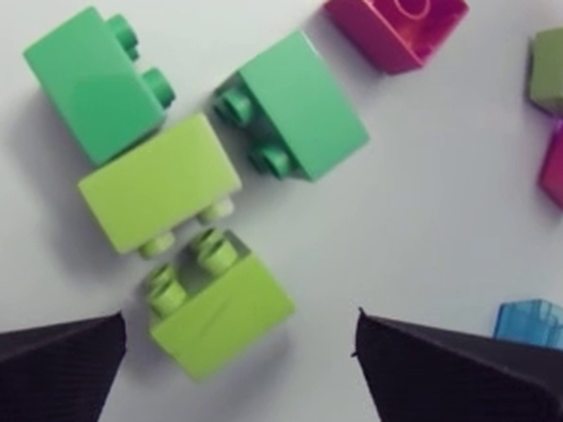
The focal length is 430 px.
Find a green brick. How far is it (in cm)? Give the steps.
Position in the image: (280, 101)
Edge pixels: (252, 62), (329, 170)
Apparent size = sqrt((329 - 252)^2 + (170 - 62)^2) = 133 px
True size: about 3.0 cm
Depth = focal length * true size / apparent size = 430 * 3.0 / 133 = 9.7 cm
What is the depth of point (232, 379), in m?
0.136
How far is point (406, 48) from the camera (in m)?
0.105
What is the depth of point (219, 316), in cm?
10.8
